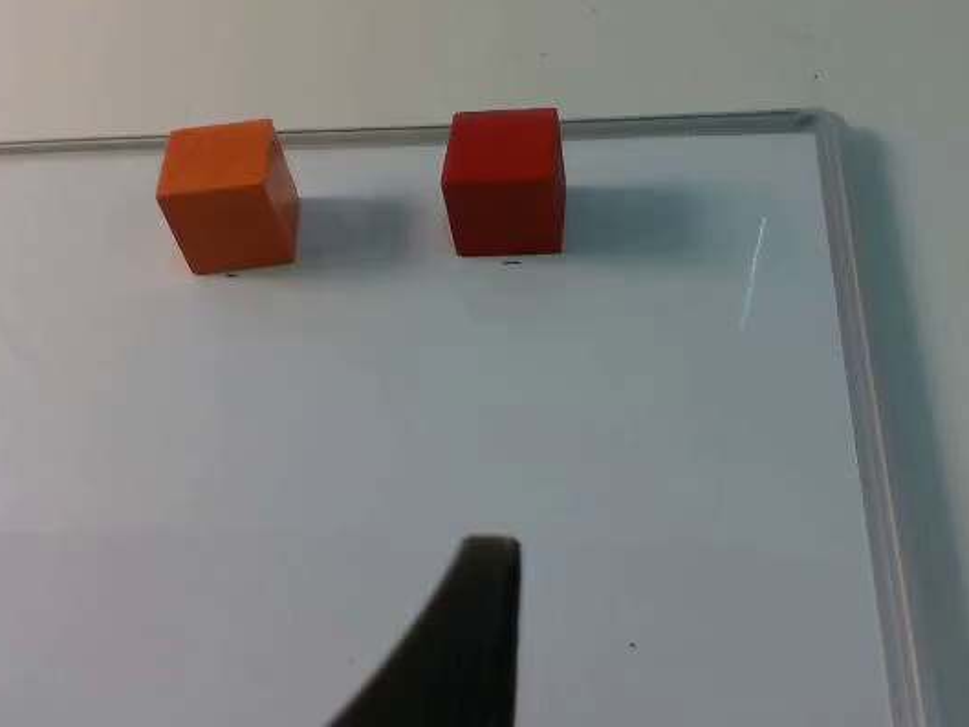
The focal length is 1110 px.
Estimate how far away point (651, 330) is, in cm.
48.5
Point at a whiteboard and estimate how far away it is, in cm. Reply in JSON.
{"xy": [239, 469], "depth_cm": 46.0}
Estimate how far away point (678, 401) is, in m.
0.46
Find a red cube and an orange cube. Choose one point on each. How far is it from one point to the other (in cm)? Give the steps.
Red cube: pixel (502, 182), depth ~ 48.7 cm
Orange cube: pixel (226, 195), depth ~ 50.0 cm
Gap in the image plane ~ 12.4 cm
Depth gap = 50.0 - 48.7 = 1.3 cm
Distance = sqrt(gap in the image plane**2 + depth gap**2) = sqrt(12.4**2 + 1.3**2) = 12.5 cm
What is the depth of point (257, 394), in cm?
48.5
